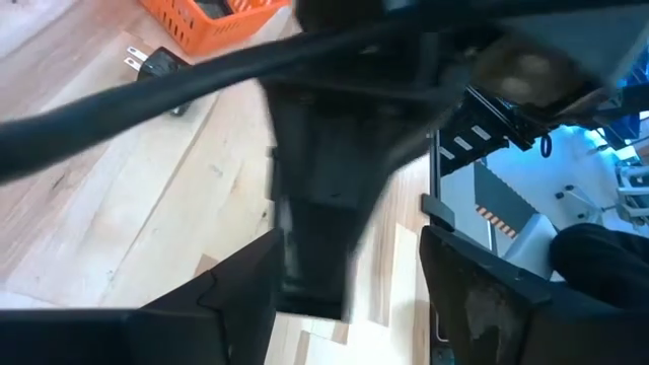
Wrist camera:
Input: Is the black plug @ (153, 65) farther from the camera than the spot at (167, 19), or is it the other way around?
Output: the spot at (167, 19)
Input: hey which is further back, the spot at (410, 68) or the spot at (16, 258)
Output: the spot at (16, 258)
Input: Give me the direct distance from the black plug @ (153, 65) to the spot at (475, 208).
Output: 2221 millimeters
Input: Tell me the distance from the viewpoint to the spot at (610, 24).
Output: 100 millimeters
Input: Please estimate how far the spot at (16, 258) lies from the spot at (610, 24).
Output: 280 millimeters
